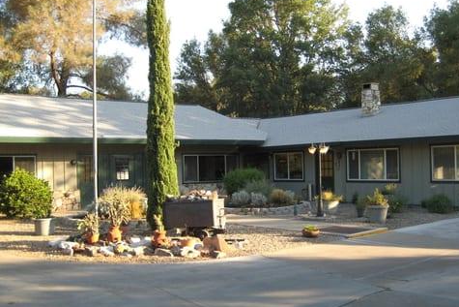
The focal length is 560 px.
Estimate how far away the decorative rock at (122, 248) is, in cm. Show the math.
Edges: (114, 248), (129, 248)
Real size: about 30.6 cm
Size in pixels = 129 - 114 = 15 px
Distance from the camera = focal length * real size / size in pixels = 560 * 30.6 / 15 = 1142.4 cm
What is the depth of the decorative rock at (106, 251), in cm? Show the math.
Edges: (98, 251), (113, 251)
Real size: about 30.8 cm
Size in pixels = 113 - 98 = 15 px
Distance from the camera = focal length * real size / size in pixels = 560 * 30.8 / 15 = 1149.9 cm
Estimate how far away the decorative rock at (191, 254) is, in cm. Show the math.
Edges: (182, 253), (200, 253)
Real size: about 36.1 cm
Size in pixels = 200 - 182 = 18 px
Distance from the camera = focal length * real size / size in pixels = 560 * 36.1 / 18 = 1123.1 cm
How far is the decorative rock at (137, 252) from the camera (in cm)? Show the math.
Edges: (129, 253), (144, 250)
Real size: about 30.2 cm
Size in pixels = sqrt((144 - 129)^2 + (253 - 250)^2) = 15 px
Distance from the camera = focal length * real size / size in pixels = 560 * 30.2 / 15 = 1127.5 cm
